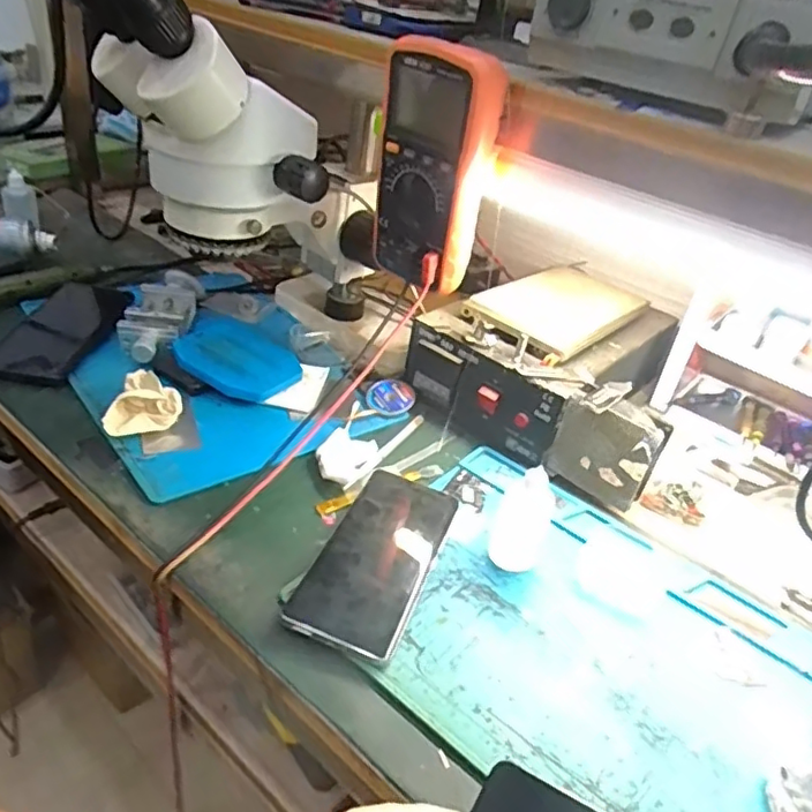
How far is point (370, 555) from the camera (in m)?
0.469
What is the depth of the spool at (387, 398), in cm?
64.0
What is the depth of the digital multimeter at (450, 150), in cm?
52.5
